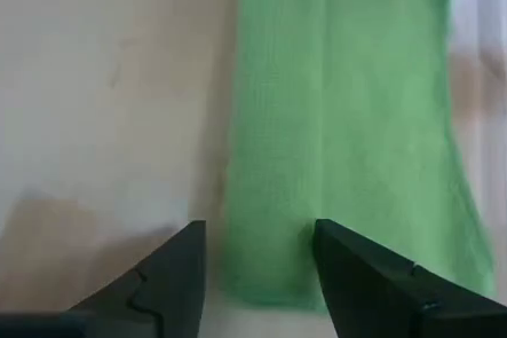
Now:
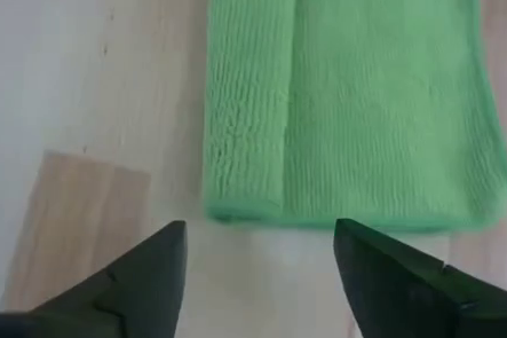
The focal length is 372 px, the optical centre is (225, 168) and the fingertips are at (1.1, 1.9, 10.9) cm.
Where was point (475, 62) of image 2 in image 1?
[451, 152]
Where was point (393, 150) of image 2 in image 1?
[397, 230]
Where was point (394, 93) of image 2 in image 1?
[394, 174]
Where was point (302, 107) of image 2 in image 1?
[327, 178]
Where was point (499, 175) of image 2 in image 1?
[483, 261]
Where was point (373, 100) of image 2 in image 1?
[379, 177]
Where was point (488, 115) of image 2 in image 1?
[466, 200]
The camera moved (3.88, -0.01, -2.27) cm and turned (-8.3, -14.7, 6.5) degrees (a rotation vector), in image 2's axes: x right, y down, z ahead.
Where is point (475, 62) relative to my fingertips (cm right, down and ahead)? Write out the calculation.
Match in image 1: (451, 152)
Lens distortion: small
Without the rotation = (451, 152) rotated by (8.3, 14.7, -6.5) degrees = (611, 48)
Disparity in x = 611 - 475 = 136 px
Pixels from centre = 611 - 225 = 386 px
Depth = (focal length × move right - pixels from centre × move ahead) / disparity = (372 × 3.88 - 386 × (-2.27)) / 136 = (1443.36 - (-876.22)) / 136 = 2319.58 / 136 = 17.1 cm
Right of the camera = (x - centre x) × depth / focal length = (475 - 225) × 17.1 / 372 = 11.5 cm
Down from the camera = (y - centre y) × depth / focal length = (62 - 168) × 17.1 / 372 = -4.9 cm
From the fingertips = (right, down, depth) - fingertips = (11.5, -4.9, 17.1) - (1.1, 1.9, 10.9) = (10.4, -6.8, 6.2) cm
Is that point where the fingertips would close? no
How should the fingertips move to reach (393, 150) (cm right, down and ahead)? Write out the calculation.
Match in image 1: (397, 230)
Lens distortion: small
Without the rotation = (397, 230) rotated by (8.3, 14.7, -6.5) degrees = (533, 152)
Disparity in x = 533 - 393 = 140 px
Pixels from centre = 533 - 225 = 308 px
Depth = (focal length × move right - pixels from centre × move ahead) / disparity = (372 × 3.88 - 308 × (-2.27)) / 140 = (1443.36 - (-699.16)) / 140 = 2142.52 / 140 = 15.3 cm
Right of the camera = (x - centre x) × depth / focal length = (393 - 225) × 15.3 / 372 = 6.9 cm
Down from the camera = (y - centre y) × depth / focal length = (150 - 168) × 15.3 / 372 = -0.7 cm
From the fingertips = (right, down, depth) - fingertips = (6.9, -0.7, 15.3) - (1.1, 1.9, 10.9) = (5.8, -2.6, 4.4) cm
Is that point where the fingertips would close? no
